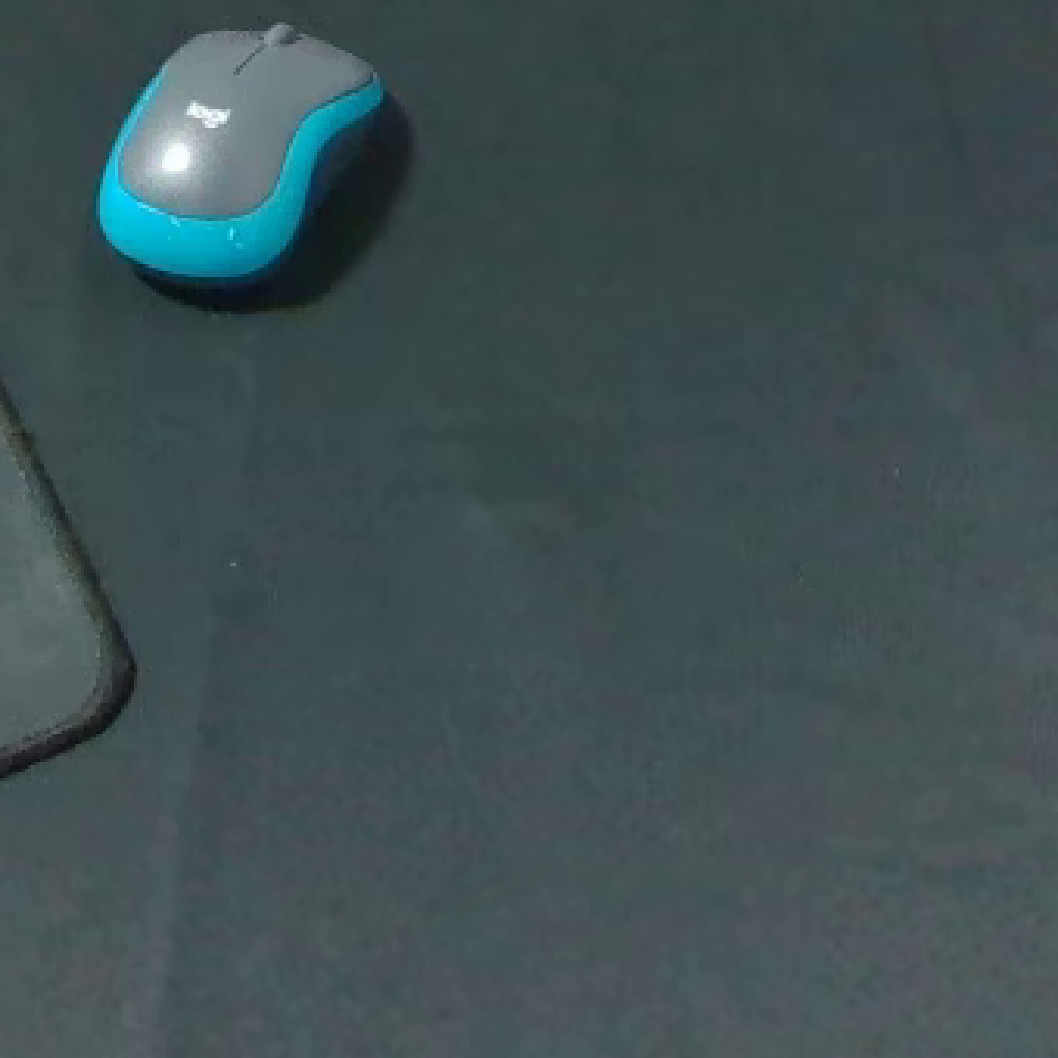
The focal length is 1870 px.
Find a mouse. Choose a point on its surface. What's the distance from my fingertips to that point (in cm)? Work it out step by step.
Where the fingertips would meet: at (495, 904), depth ≈ 12.0 cm
Mouse: at (234, 166), depth ≈ 48.4 cm
Forward = object depth − fingertip depth = 48.4 − 12.0 = 36.4 cm
Right of the fingertips ≈ -5.3 cm
Down from the fingertips ≈ -9.7 cm
Total distance = √(forward² + right² + down²) = √(36.4² + (-5.3)² + (-9.7)²) = 38.0 cm
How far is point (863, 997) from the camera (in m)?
0.376
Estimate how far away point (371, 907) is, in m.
0.390
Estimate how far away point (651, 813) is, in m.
0.402
